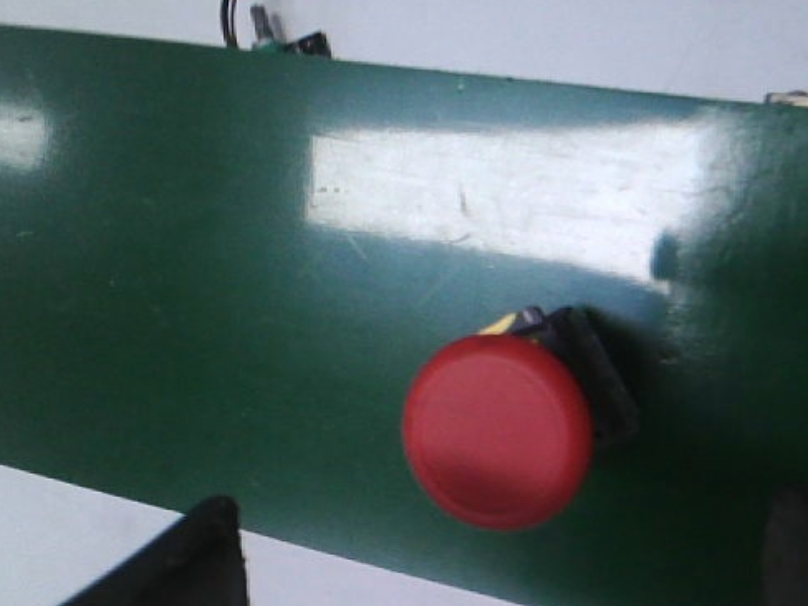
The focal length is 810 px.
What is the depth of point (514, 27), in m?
0.293
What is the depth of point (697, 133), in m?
0.214
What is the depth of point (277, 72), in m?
0.242
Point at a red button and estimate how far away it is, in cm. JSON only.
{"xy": [497, 421], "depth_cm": 16.2}
